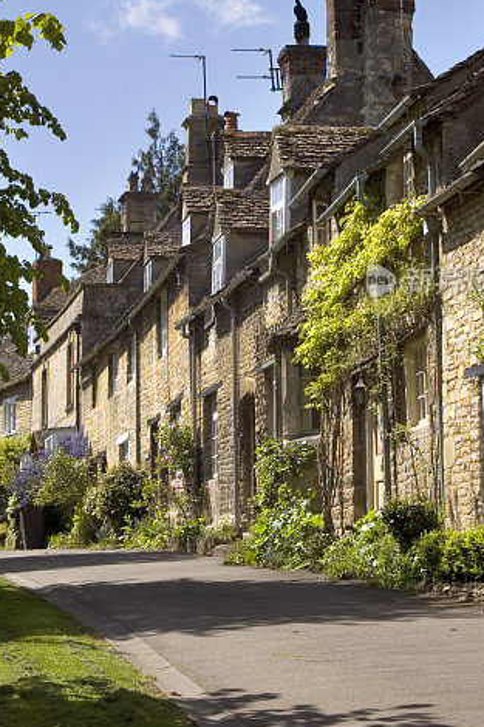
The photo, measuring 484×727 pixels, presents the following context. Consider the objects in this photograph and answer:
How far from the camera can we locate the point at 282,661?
1121cm

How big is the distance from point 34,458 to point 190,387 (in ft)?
58.3

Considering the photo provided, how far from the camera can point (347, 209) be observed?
21.6 meters

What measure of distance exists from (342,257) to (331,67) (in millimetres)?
8784

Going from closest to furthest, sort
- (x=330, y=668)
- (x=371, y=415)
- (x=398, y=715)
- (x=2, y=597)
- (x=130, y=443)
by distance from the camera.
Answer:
(x=398, y=715)
(x=330, y=668)
(x=2, y=597)
(x=371, y=415)
(x=130, y=443)

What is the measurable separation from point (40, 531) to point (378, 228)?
22.9 metres

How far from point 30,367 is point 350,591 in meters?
42.9

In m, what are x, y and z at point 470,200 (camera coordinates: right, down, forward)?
(2.83, -2.02, 16.98)

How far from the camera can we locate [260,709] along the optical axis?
365 inches

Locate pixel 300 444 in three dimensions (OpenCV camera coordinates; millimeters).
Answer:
(1021, 1409, 24052)

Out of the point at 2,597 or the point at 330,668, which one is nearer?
the point at 330,668

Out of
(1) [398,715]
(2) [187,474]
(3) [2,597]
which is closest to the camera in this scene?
(1) [398,715]

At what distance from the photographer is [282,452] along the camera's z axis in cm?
2438

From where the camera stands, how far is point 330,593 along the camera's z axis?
54.4 feet

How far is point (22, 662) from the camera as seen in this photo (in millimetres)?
11099

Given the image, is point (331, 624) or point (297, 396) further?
point (297, 396)

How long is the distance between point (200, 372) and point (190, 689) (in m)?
21.7

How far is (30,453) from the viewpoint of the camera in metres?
51.0

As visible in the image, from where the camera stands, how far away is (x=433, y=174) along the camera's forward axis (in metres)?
18.1

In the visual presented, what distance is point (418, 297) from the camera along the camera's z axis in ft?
60.2

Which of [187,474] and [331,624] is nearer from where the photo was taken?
[331,624]

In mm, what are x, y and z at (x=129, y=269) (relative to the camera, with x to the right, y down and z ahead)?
(-3820, -3164, 46199)

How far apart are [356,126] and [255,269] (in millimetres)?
4143
